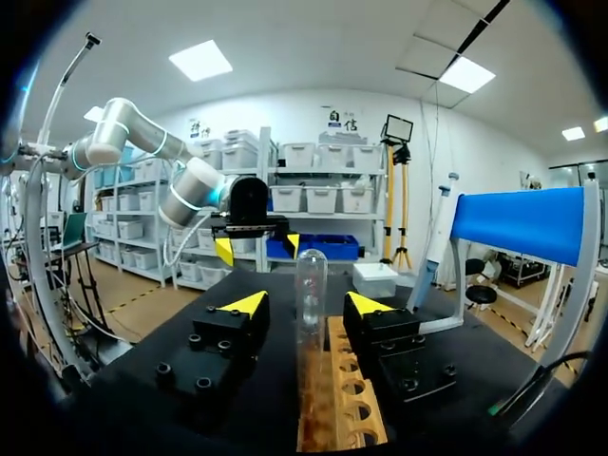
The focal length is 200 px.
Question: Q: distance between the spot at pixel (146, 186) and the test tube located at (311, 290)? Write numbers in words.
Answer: Three hundred fifty-four centimetres

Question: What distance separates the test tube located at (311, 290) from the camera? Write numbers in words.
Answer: Twelve centimetres

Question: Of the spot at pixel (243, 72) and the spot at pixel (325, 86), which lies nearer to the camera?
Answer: The spot at pixel (243, 72)

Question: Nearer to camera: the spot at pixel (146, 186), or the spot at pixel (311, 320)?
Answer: The spot at pixel (311, 320)

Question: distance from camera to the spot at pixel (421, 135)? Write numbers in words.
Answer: Two hundred twenty centimetres

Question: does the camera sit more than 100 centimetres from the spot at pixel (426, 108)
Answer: Yep

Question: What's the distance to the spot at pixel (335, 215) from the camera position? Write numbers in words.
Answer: One hundred seventy-seven centimetres

